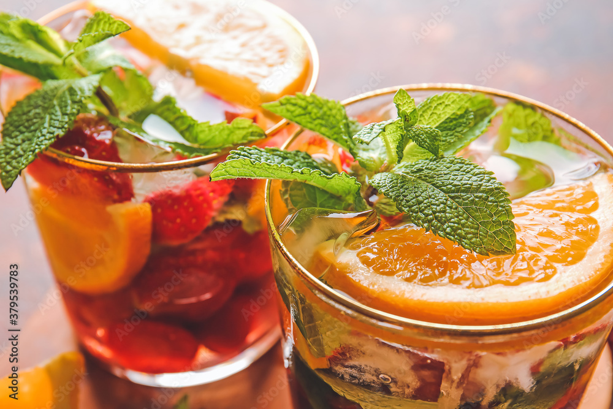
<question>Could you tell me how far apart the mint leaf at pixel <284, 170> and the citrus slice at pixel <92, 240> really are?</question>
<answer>I get 6.7 centimeters.</answer>
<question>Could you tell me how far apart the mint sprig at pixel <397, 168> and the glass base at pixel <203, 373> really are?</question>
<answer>I get 9.5 centimeters.</answer>
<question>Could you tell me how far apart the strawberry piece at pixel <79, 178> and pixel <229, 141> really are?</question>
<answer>I get 3.9 centimeters.</answer>
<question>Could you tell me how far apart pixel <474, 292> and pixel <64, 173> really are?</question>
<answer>I get 11.0 centimeters.</answer>
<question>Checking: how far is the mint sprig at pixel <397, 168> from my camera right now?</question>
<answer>About 21.9 centimeters.</answer>
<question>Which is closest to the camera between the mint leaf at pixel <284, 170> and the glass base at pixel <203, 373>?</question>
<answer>The closer one is the mint leaf.</answer>
